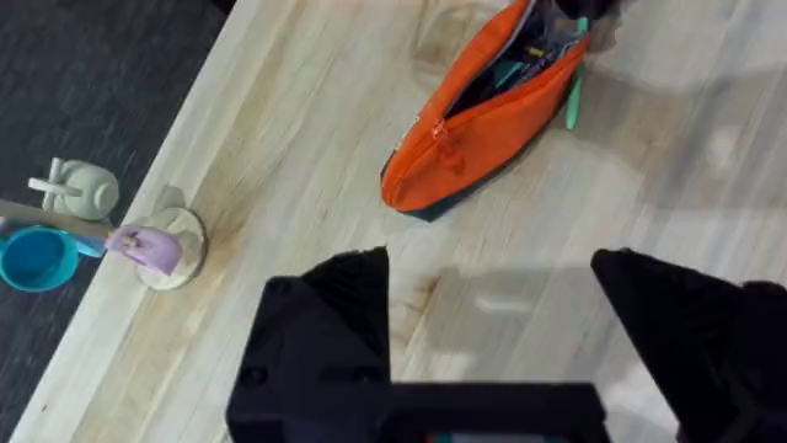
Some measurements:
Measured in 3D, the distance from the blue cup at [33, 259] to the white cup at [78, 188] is 7.2 cm.
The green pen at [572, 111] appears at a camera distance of 42.9 cm.
